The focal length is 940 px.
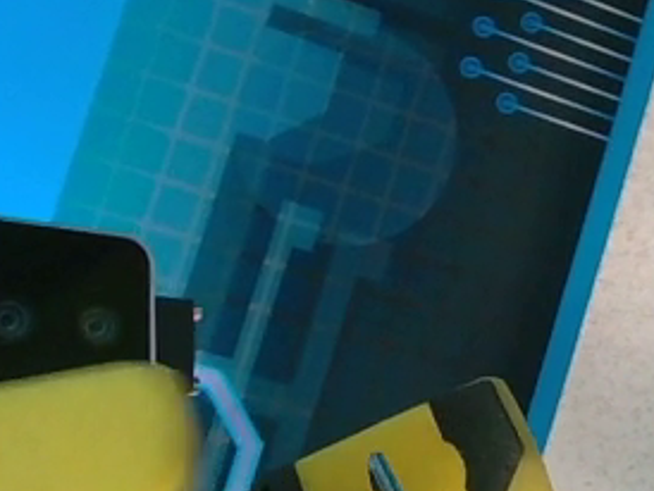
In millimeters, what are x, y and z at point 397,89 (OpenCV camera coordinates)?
(59, -130, 774)

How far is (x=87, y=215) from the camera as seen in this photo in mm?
751

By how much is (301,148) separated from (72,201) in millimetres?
181

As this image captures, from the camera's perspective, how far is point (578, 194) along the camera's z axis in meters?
0.792

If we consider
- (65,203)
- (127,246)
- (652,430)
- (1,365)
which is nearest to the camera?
(1,365)

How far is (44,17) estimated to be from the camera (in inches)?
29.38

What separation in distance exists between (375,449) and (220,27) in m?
0.637

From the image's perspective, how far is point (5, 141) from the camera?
74.4 cm

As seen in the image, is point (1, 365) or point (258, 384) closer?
point (1, 365)

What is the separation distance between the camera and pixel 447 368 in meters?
0.783

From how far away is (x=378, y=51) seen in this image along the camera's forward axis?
77.1 cm

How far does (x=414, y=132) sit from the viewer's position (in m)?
0.776

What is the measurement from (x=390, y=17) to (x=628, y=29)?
214 mm

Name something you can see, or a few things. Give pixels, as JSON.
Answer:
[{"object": "key", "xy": [385, 482]}]

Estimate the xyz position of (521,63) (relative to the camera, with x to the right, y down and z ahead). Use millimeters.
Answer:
(167, -157, 784)

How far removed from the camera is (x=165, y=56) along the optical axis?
0.755 m

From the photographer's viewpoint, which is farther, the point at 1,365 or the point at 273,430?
the point at 273,430

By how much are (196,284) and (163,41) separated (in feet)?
0.638
